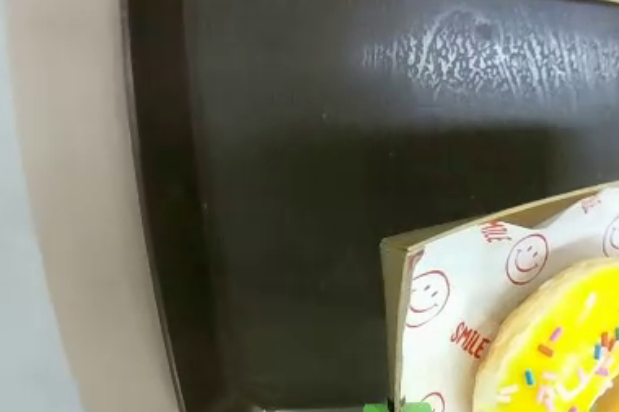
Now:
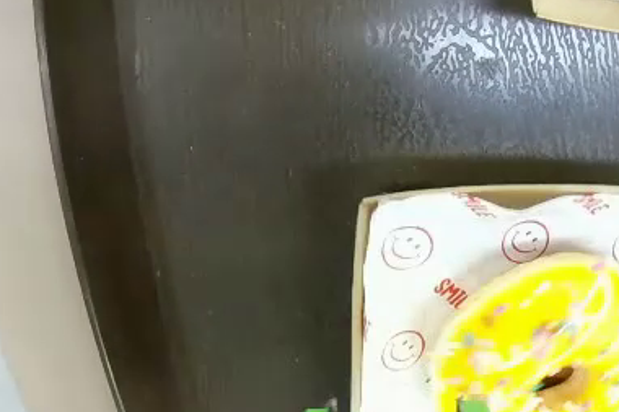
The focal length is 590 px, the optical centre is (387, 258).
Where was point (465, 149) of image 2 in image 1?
[467, 98]
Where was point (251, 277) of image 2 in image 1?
[285, 208]
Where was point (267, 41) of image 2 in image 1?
[307, 7]
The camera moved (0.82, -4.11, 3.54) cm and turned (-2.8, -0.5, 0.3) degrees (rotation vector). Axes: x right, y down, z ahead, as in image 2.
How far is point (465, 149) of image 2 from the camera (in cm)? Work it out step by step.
Match in image 1: (467, 98)
Lens distortion: small
Corrected for the turn = (467, 98) rotated by (2.8, 0.5, -0.3) degrees = (473, 66)
Shift in y = 66 - 149 = -83 px
Pixels from centre = 66 - 258 = -192 px
Depth = (focal length * move down - pixels from centre * move ahead) / shift = (590 * (-4.11) - (-192) * 3.54) / (-83) = (-2424.9 - (-679.68)) / (-83) = -1745.22 / (-83) = 21.0 cm
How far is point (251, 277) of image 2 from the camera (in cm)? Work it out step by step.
Match in image 1: (285, 208)
Lens distortion: small
Corrected for the turn = (285, 208) rotated by (2.8, 0.5, -0.3) degrees = (289, 179)
Shift in y = 179 - 277 = -98 px
Pixels from centre = 179 - 258 = -79 px
Depth = (focal length * move down - pixels from centre * move ahead) / shift = (590 * (-4.11) - (-79) * 3.54) / (-98) = (-2424.9 - (-279.66)) / (-98) = -2145.24 / (-98) = 21.9 cm
